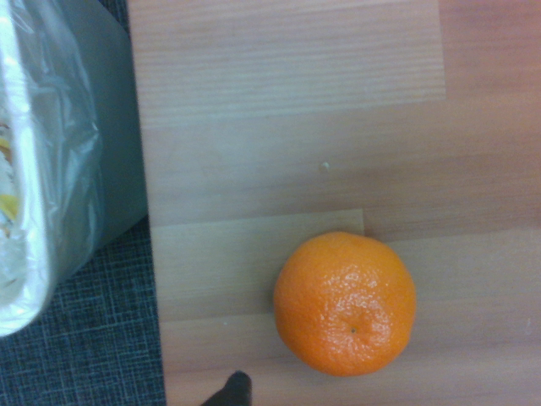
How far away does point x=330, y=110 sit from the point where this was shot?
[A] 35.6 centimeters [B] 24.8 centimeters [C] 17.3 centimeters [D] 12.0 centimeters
B
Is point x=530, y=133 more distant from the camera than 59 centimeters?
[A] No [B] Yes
A
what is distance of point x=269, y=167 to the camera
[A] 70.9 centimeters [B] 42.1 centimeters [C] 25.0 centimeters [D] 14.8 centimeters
C
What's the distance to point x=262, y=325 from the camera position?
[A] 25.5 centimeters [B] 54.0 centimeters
A
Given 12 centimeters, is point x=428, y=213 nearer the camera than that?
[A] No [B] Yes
A
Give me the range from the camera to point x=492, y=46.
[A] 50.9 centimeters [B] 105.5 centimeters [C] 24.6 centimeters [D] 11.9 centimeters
C
